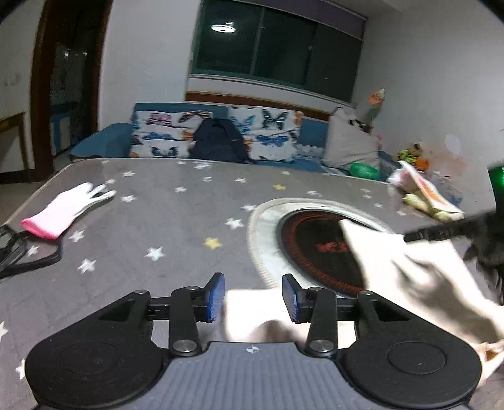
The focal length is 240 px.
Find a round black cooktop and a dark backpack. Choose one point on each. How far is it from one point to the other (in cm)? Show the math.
Round black cooktop: pixel (315, 248), depth ≈ 33.7 cm
Dark backpack: pixel (217, 145), depth ≈ 148.0 cm
Gap across the image ≈ 63.5 cm
Depth gap = 148.0 − 33.7 = 114.3 cm
Straight-line distance = √(gap across the image² + depth gap²) = √(63.5² + 114.3²) = 130.8 cm
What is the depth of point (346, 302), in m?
0.096
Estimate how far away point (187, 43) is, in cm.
145.6
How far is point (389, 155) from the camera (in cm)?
202.2
